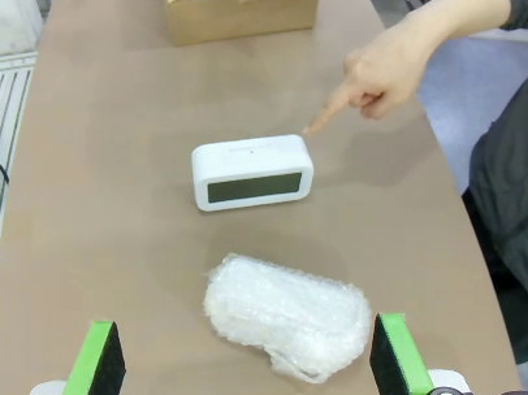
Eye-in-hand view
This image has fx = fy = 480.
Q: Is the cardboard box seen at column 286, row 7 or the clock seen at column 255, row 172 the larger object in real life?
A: cardboard box
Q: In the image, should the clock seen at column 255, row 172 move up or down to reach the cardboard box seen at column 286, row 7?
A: up
